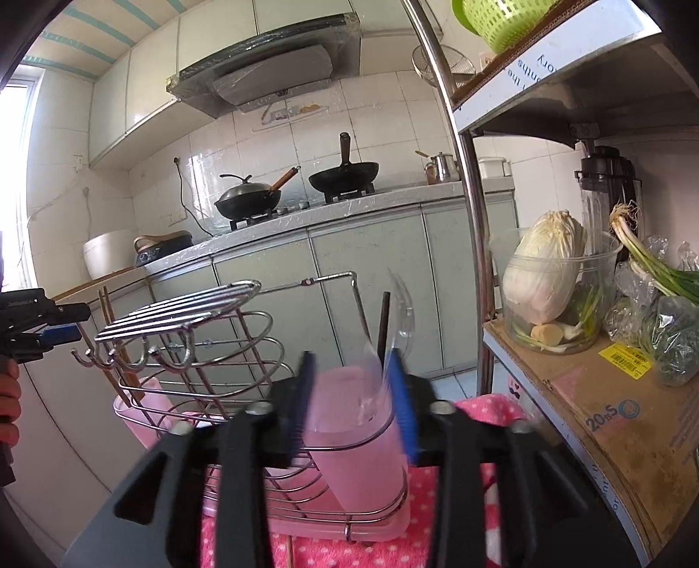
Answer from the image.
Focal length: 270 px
Find the depth of point [241, 300].
120 mm
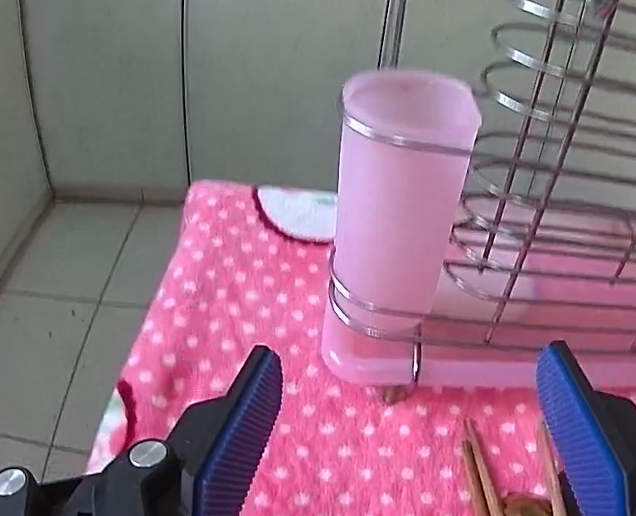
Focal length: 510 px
Find the depth of point [148, 177].
1138 mm
